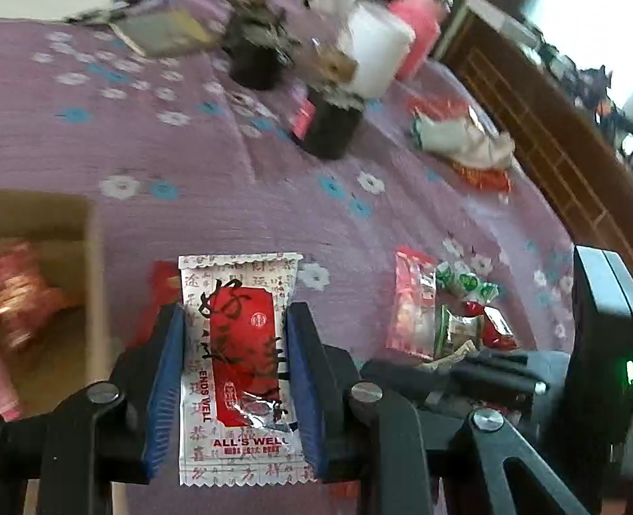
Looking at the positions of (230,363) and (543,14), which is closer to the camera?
(230,363)

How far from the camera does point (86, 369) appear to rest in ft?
0.604

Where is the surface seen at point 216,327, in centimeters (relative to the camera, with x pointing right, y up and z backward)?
(-2.9, -2.1, -11.9)

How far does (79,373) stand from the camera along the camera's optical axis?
18.1 cm

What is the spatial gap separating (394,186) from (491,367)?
0.229 m

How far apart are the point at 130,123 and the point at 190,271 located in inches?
9.22

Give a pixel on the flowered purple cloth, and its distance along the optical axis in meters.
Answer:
(21,93), 0.262 meters

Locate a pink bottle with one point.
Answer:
(418, 27)

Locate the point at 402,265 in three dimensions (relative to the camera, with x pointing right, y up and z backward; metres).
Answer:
(0.070, -0.007, -0.331)

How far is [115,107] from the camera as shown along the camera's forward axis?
304mm

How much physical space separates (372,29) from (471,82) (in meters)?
1.048

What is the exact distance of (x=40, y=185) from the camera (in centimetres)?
22.9

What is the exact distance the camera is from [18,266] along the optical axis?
175 mm

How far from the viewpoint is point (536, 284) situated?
438mm

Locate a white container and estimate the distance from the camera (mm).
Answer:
(376, 47), 444 mm

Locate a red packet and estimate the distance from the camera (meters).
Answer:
[14,296], 0.165 meters

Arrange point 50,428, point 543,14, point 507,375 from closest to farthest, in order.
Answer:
point 50,428
point 507,375
point 543,14

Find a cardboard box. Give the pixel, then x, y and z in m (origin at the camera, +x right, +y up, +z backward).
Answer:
[97, 277], at (-0.108, -0.012, -0.183)

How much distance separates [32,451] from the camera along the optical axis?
0.193 feet

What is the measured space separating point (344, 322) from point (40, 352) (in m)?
0.196

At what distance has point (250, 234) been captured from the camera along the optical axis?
0.292 m

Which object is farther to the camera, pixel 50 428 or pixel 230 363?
pixel 230 363
